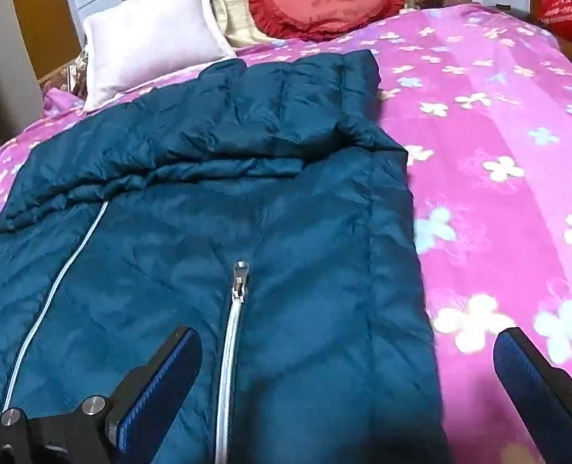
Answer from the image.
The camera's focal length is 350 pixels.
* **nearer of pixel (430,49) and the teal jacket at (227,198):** the teal jacket at (227,198)
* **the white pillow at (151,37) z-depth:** 76 cm
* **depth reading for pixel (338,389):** 14 cm
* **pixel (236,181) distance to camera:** 28 cm
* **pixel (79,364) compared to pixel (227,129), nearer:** pixel (79,364)
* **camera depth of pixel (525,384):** 7 cm
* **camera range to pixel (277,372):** 15 cm
